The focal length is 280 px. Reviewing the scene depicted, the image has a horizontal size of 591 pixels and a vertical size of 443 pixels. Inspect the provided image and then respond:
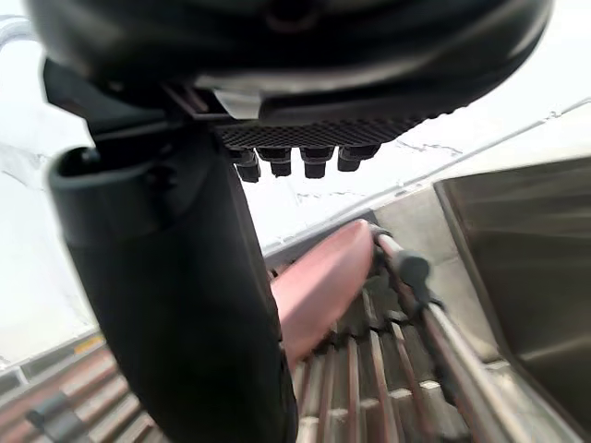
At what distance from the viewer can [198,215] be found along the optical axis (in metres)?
0.05

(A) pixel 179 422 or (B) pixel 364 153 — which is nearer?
(A) pixel 179 422

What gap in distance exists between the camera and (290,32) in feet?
0.13

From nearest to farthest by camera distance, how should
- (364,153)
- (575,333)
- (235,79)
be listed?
(235,79), (364,153), (575,333)

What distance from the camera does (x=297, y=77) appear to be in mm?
45

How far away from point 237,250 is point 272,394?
0.132ft

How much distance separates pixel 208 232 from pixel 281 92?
2.8 centimetres

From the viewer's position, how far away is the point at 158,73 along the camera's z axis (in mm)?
42

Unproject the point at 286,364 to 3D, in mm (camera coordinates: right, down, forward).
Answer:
(-4, 40, 81)

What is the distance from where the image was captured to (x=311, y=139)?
7.3 centimetres

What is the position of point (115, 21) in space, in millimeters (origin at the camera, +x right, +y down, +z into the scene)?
(-24, -27, 37)

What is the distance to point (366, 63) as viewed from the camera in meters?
0.04

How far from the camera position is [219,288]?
56mm

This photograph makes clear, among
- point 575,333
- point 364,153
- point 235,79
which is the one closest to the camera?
point 235,79

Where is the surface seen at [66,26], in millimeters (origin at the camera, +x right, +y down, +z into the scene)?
(-32, -28, 38)

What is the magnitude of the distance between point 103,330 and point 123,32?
0.05 metres

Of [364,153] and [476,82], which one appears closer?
[476,82]

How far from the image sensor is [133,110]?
4.6cm

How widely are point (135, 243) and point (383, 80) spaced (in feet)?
0.16

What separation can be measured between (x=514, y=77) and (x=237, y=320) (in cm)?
53.3

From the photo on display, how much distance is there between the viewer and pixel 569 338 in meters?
0.19
